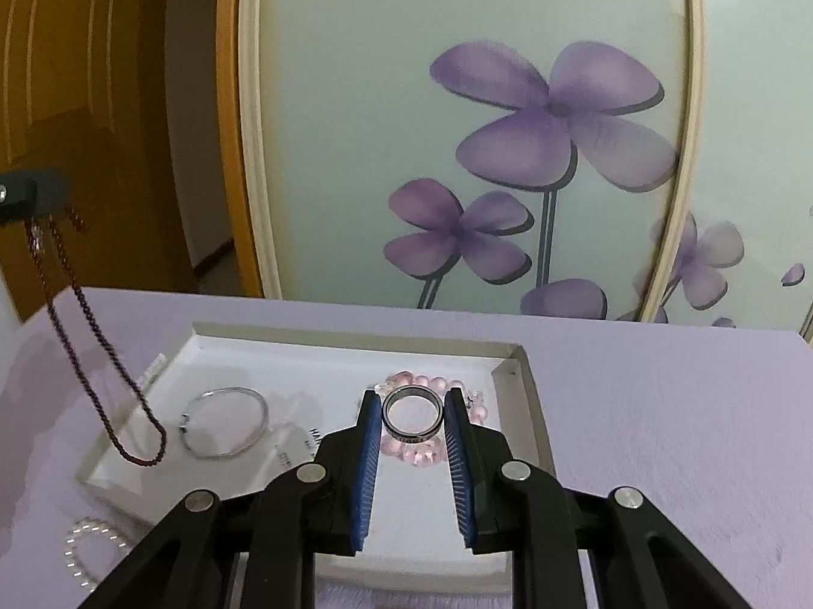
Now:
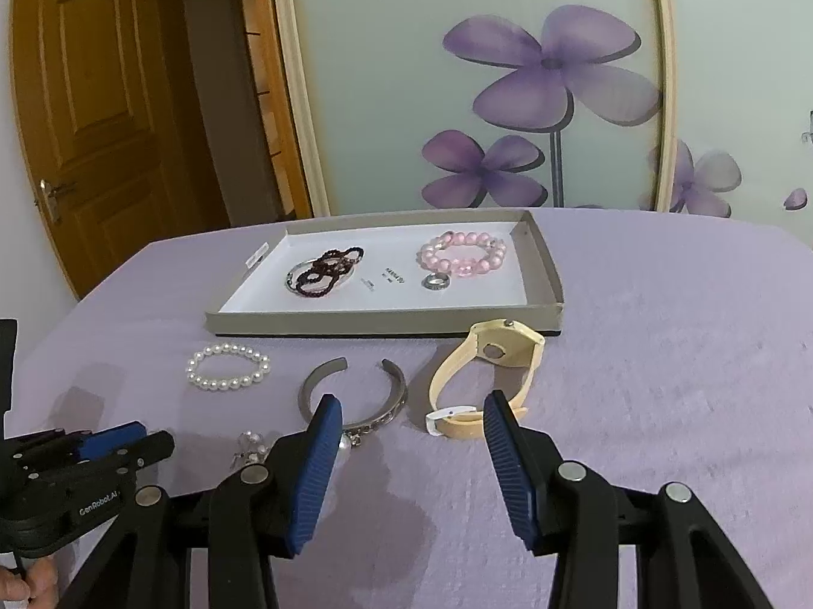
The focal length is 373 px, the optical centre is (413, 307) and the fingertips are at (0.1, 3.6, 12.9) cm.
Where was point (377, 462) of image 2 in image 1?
out of view
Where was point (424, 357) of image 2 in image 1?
out of view
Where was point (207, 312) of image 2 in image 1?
[78, 476]
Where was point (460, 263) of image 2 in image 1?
[416, 438]
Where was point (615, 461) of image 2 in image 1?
out of view
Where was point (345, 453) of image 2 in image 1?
out of view
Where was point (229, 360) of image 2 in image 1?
[107, 546]
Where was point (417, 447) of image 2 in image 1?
out of view
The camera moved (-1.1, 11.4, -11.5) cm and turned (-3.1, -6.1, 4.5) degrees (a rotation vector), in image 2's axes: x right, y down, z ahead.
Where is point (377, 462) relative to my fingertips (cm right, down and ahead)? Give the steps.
In image 1: out of view, so can't triangulate
Depth ~ 19.1 cm
Right of the camera ~ -2.0 cm
Down from the camera ~ 8.4 cm
From the fingertips = (right, down, depth) - fingertips = (-2.0, 8.4, 19.1) - (0.1, 3.6, 12.9) = (-2.1, 4.8, 6.2) cm
Is that point where the fingertips would close? no
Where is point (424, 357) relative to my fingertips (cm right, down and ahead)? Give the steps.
In image 1: out of view, so can't triangulate
Depth ~ 25.7 cm
Right of the camera = (x - centre x) * depth / focal length = (424 - 413) * 25.7 / 373 = 0.8 cm
Down from the camera = (y - centre y) * depth / focal length = (357 - 307) * 25.7 / 373 = 3.4 cm
From the fingertips = (right, down, depth) - fingertips = (0.8, 3.4, 25.7) - (0.1, 3.6, 12.9) = (0.7, -0.2, 12.8) cm
Is that point where the fingertips would close? no
